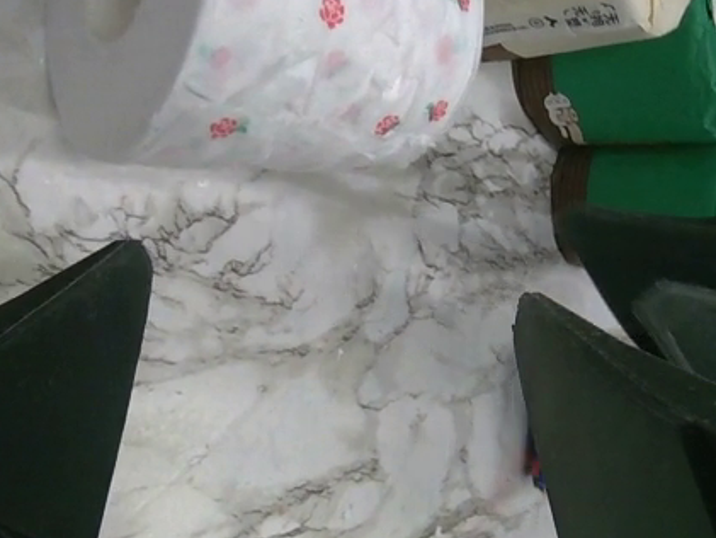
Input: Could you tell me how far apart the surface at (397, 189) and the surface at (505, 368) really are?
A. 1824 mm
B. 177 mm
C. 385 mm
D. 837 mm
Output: B. 177 mm
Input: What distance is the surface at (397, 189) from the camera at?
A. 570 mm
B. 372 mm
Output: B. 372 mm
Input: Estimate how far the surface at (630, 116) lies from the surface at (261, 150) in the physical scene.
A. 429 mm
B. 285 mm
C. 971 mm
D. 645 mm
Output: B. 285 mm
